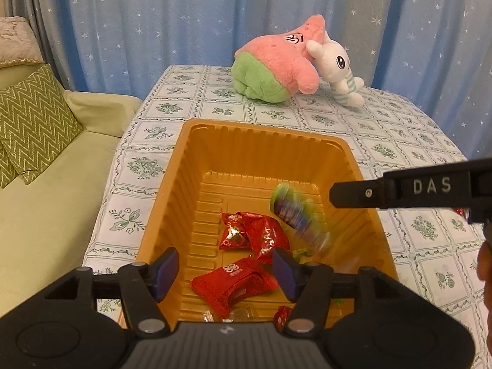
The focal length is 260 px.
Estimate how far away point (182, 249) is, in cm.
24.0
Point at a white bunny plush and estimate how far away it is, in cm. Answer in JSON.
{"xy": [331, 58], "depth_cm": 45.0}
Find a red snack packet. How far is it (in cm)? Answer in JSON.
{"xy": [230, 283], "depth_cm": 20.7}
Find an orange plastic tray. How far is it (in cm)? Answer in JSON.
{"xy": [223, 166], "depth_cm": 33.8}
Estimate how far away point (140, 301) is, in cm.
7.2
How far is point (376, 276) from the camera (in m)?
0.081
